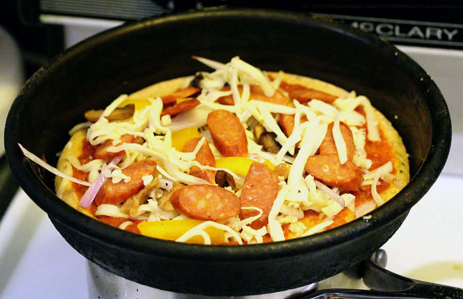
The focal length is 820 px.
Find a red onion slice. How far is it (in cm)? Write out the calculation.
Location: (98, 183)
Edge pixels: (82, 206), (122, 153)
Apparent size = √((122 − 82)² + (206 − 153)²) = 66 px
True size ≈ 4.0 cm
Distance = focal length × true size / apparent size = 820 × 4.0 / 66 = 49.7 cm
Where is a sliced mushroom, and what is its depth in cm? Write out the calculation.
Location: (112, 115)
Edge pixels: (84, 116), (134, 111)
Apparent size = √((134 − 84)² + (116 − 111)²) = 50 px
True size ≈ 3.3 cm
Distance = focal length × true size / apparent size = 820 × 3.3 / 50 = 54.1 cm
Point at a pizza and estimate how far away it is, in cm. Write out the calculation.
Location: (232, 156)
Edge pixels: (57, 164), (405, 151)
Apparent size = √((405 − 57)² + (164 − 151)²) = 348 px
True size ≈ 21.3 cm
Distance = focal length × true size / apparent size = 820 × 21.3 / 348 = 50.2 cm
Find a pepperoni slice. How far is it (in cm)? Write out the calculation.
Location: (206, 202)
Edge pixels: (170, 198), (240, 206)
Apparent size = √((240 − 170)² + (206 − 198)²) = 70 px
True size ≈ 3.9 cm
Distance = focal length × true size / apparent size = 820 × 3.9 / 70 = 45.7 cm
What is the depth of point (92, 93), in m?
0.58
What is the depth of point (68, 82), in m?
0.55
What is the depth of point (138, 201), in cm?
47.7
